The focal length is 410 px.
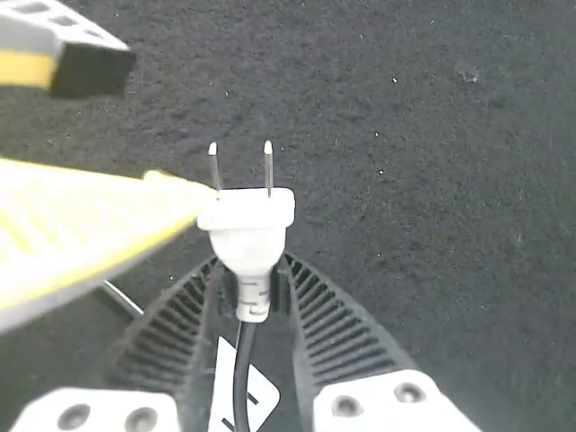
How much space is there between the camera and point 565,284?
0.216 meters

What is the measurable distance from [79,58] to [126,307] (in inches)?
4.63

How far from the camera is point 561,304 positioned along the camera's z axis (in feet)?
0.695

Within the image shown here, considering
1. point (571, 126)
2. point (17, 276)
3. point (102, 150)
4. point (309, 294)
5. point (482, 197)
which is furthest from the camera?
point (571, 126)

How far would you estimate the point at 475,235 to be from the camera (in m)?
0.215

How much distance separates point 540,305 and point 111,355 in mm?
210

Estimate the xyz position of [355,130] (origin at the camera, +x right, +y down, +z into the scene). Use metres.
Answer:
(0.039, -0.043, 0.221)

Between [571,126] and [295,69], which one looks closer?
[295,69]

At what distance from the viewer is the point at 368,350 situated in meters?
0.088

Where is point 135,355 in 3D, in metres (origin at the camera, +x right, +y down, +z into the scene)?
(-0.030, 0.030, 0.083)

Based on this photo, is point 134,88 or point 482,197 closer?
point 134,88

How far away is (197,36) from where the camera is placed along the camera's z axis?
220 mm

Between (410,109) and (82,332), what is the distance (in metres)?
0.199

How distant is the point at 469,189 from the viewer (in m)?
0.224

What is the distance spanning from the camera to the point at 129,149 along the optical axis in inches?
7.52

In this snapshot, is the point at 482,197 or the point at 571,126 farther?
the point at 571,126

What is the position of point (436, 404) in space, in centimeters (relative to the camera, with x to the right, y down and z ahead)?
(2.8, 3.5, 7.4)

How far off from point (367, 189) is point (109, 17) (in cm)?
16.0

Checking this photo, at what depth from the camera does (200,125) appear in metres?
0.203

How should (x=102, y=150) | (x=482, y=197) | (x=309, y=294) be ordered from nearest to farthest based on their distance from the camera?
(x=309, y=294) < (x=102, y=150) < (x=482, y=197)

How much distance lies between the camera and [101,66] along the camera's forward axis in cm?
8.1

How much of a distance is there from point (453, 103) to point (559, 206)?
8.4 centimetres
